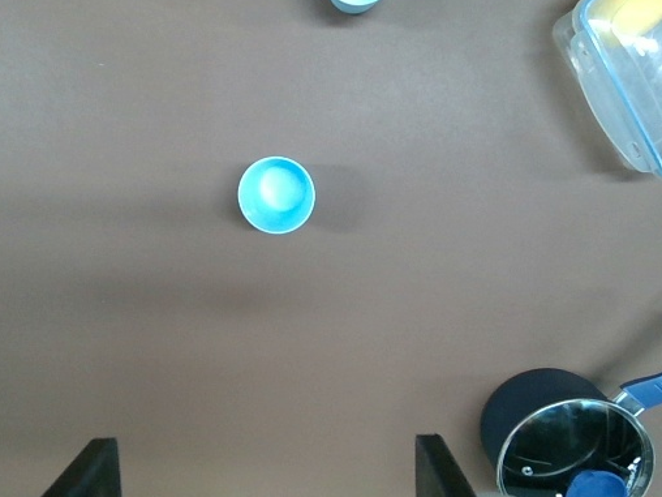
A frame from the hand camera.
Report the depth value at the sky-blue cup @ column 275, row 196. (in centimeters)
approx. 57.8 cm
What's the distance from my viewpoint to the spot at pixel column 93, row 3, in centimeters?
approx. 53.7 cm
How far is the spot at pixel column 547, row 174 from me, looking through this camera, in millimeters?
approx. 583 mm
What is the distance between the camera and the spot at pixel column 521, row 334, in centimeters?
approx. 62.3 cm
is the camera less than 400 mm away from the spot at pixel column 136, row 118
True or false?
false
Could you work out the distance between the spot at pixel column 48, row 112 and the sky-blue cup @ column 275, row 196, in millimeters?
approx. 277 mm
